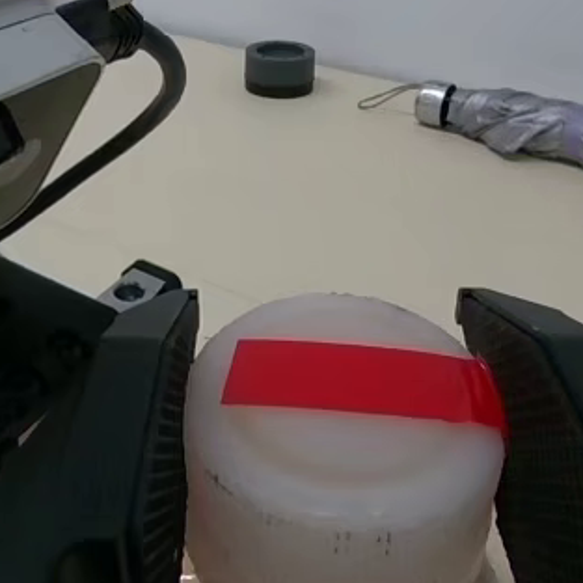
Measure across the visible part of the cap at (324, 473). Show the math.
Actual span ~ 3.4 cm
Edges: (189, 473), (500, 473)
Apparent span = 500 - 189 = 311 px
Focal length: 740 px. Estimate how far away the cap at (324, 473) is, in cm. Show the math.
Depth = focal length * actual span / apparent span = 740 * 3.4 / 311 = 8.1 cm
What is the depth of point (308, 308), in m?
0.09
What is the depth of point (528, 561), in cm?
7.7
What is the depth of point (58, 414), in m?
0.07
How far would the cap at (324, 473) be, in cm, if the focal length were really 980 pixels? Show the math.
Depth = focal length * actual span / apparent span = 980 * 3.4 / 311 = 10.7 cm
